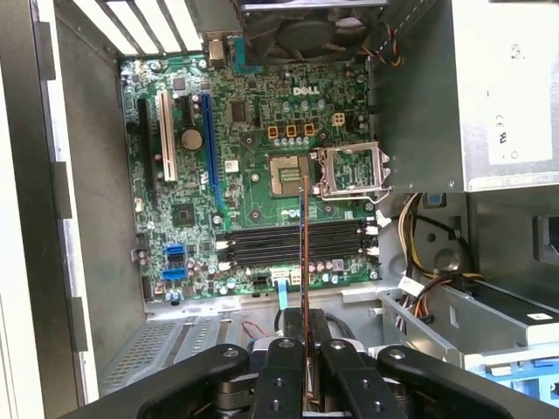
Need the camera-distance difference: the spot at pixel (113, 177) minus the spot at pixel (431, 394). (in cm)
That's about 21.6 centimetres.

Need the camera-distance difference: the spot at pixel (242, 150) minus the spot at pixel (303, 352). (in cm)
That's about 23.9 centimetres.

Need the camera-distance difference: the spot at pixel (182, 207) minus the spot at pixel (315, 28). (in cm)
That's about 10.7 centimetres.

Tell me the distance from the viewpoint to the spot at pixel (362, 32). (in cm)
Roughly 24.7 centimetres.

